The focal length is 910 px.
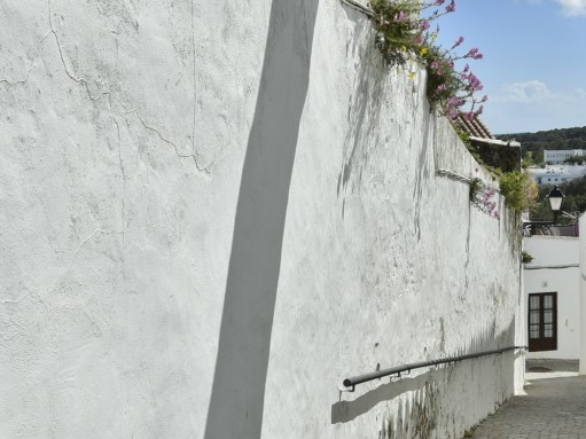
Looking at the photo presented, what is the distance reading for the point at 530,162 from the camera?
14.6m

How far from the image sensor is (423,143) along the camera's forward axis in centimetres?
740

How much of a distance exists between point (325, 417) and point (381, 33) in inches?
95.8

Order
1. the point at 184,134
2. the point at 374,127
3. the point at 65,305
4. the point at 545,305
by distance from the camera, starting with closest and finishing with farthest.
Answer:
the point at 65,305 < the point at 184,134 < the point at 374,127 < the point at 545,305

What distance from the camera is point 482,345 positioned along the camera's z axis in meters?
11.0

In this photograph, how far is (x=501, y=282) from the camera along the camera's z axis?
1281cm

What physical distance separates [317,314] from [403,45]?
2.15 metres

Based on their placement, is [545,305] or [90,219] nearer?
[90,219]

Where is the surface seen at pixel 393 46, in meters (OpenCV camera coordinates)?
(0.64, -1.10, 5.76)

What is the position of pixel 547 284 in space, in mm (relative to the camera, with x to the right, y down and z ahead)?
(7107, 1842, 25057)

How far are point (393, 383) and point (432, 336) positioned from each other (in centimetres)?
163

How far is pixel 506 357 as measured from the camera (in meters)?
13.4

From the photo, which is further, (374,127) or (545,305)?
(545,305)

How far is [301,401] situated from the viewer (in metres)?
4.18

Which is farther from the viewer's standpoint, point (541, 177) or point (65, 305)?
point (541, 177)

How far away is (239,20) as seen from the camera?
3.25m

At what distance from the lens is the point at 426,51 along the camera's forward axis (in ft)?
21.4

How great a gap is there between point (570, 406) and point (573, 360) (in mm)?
13739

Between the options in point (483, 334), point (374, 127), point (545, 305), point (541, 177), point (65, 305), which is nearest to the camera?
point (65, 305)

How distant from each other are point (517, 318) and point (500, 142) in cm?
342

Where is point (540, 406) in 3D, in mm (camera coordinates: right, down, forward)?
(3398, 2575, 12367)

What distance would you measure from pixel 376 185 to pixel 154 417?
3.35 meters

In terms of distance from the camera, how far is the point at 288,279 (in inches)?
154
